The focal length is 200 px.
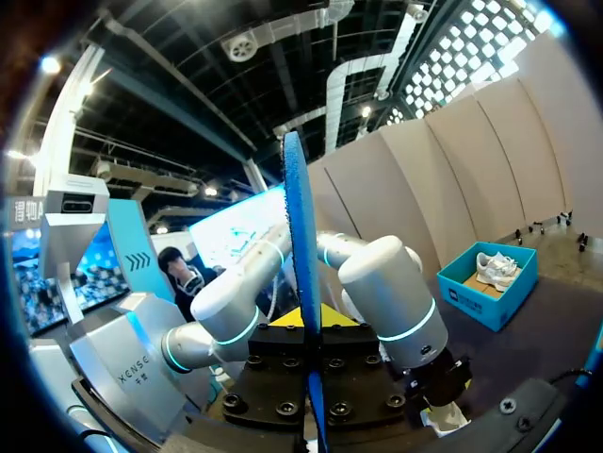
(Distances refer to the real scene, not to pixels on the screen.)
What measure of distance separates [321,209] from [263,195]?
609 mm

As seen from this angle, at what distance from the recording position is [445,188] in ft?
5.97

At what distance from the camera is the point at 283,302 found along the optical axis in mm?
2252

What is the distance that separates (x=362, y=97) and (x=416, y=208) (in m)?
4.83

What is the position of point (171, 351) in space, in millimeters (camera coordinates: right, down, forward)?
(-340, 283, 316)

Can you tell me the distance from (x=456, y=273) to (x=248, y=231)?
167.8 cm

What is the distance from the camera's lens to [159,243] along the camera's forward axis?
2.51 meters

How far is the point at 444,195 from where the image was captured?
181.0cm

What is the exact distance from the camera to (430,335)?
20.3 centimetres

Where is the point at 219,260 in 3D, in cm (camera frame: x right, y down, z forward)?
(-88.2, 25.4, 166.8)

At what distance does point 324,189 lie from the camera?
199.7 centimetres

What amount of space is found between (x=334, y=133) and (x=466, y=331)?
238.08 inches

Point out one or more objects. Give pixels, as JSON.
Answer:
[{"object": "insole", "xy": [300, 274]}]

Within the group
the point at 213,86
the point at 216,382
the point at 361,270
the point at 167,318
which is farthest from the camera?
the point at 213,86

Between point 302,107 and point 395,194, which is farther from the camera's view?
point 302,107

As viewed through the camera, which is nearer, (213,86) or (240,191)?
(213,86)

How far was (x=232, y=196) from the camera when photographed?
609.3 cm

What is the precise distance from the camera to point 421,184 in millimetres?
1756
